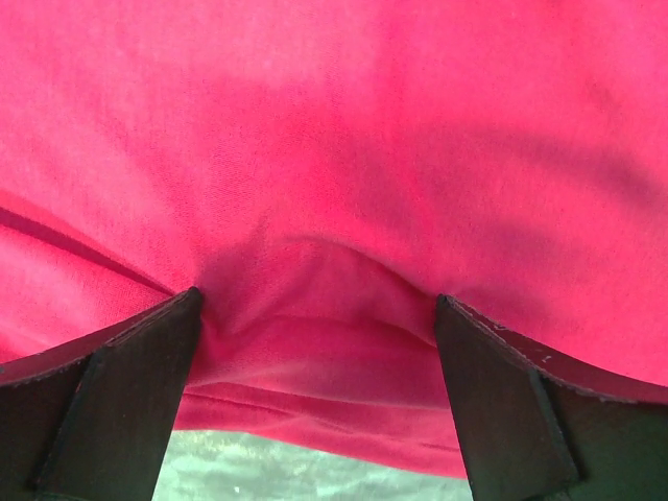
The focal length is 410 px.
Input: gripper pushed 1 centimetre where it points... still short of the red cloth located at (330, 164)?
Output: Yes
